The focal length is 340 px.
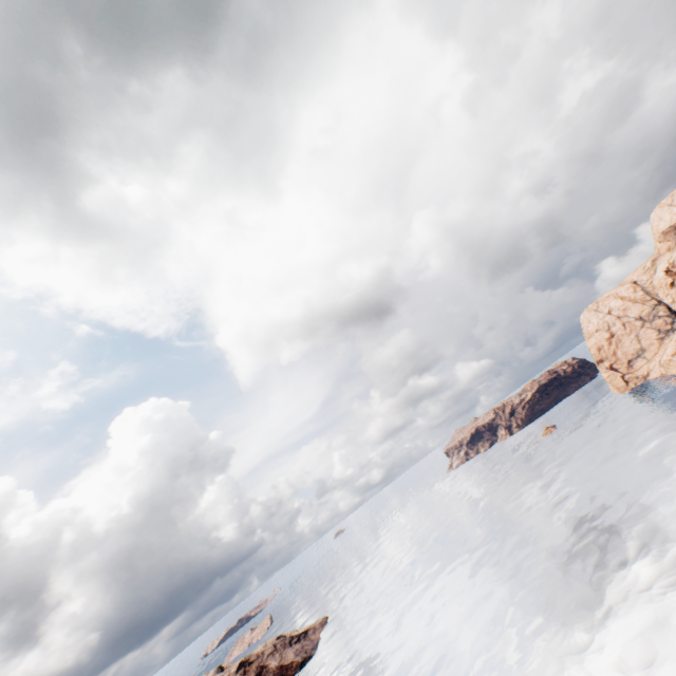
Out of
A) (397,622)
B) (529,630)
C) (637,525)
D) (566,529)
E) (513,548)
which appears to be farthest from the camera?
(397,622)

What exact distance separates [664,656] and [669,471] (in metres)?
35.5

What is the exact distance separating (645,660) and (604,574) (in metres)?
14.9

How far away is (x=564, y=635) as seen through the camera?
40875mm

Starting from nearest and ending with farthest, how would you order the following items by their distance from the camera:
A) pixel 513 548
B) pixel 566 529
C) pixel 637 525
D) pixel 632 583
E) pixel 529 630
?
pixel 632 583
pixel 529 630
pixel 637 525
pixel 566 529
pixel 513 548

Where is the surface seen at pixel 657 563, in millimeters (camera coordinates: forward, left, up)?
(41031, -38787, -27376)

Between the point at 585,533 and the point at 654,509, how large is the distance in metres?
11.0

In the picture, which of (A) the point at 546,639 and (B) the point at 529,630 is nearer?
(A) the point at 546,639

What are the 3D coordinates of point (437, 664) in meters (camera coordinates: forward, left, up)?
(52.16, -15.40, -50.44)

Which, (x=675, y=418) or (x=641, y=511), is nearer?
(x=641, y=511)

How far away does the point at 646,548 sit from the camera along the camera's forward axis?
145 ft

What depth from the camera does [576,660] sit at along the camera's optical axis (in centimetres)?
3688

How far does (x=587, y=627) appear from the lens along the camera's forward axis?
39.6 m

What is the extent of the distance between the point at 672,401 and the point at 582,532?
4645 cm

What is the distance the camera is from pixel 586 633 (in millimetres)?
39031

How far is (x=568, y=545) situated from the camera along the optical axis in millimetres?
56469

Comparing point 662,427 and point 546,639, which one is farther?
point 662,427

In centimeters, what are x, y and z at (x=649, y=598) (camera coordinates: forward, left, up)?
(3756, -3457, -2893)

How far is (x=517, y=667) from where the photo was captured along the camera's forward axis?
4153 cm

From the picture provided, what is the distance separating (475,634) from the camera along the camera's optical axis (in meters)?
52.4

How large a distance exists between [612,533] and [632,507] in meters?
6.35

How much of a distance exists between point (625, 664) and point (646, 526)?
22.4 meters

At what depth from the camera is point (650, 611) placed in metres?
36.2
